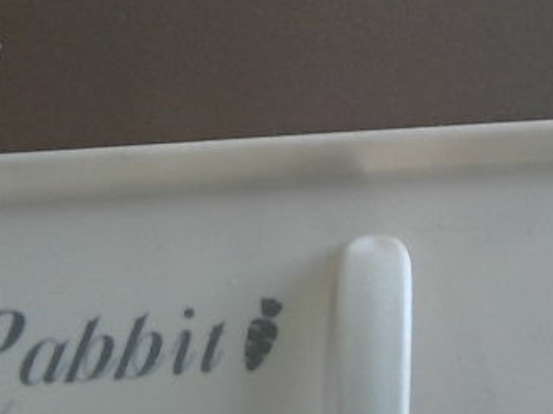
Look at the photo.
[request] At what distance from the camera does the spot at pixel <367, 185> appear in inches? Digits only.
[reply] 7.8
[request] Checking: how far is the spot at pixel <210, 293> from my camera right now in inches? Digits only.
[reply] 7.7
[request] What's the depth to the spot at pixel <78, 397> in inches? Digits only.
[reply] 7.5
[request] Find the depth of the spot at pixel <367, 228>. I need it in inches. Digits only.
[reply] 7.7
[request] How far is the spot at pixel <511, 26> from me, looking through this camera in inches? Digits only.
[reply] 8.2
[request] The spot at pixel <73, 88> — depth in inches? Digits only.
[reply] 8.2
